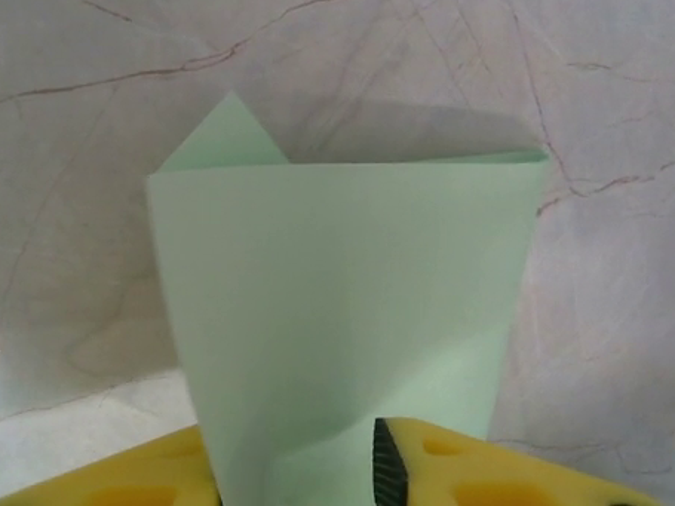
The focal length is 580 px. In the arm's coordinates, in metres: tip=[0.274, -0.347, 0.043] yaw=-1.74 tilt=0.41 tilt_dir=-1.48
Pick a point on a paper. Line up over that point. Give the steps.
Paper: pixel (346, 299)
Where the gripper would land: (264, 369)
Offset right in the picture ≈ 0.011 m
Offset up in the picture ≈ 0.018 m
Picture right, in the arm's axes = (cos(yaw), sin(yaw)) = (cos(-1.74), sin(-1.74)) = (-0.168, -0.986)
Picture up, in the arm's axes = (-sin(yaw), cos(yaw)) = (0.986, -0.168)
Move = offset right × picture right + offset up × picture up = 0.011 × (-0.168, -0.986) + 0.018 × (0.986, -0.168) = (0.016, -0.014) m
Goal = tip + move = (0.274, -0.347) + (0.016, -0.014) = (0.290, -0.361) m
Length of the move = √(0.016² + (-0.014)²) = 0.021 m
Lined up before the move (within 0.02 m)? 0.021 ≥ 0.02, so no
